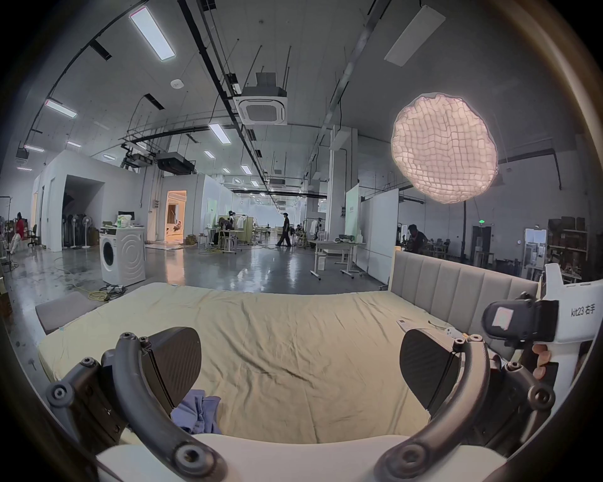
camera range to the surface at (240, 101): 2539 mm
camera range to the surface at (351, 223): 4437 mm
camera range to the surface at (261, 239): 7920 mm
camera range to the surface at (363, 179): 8283 mm
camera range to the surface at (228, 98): 2636 mm
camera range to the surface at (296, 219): 8202 mm
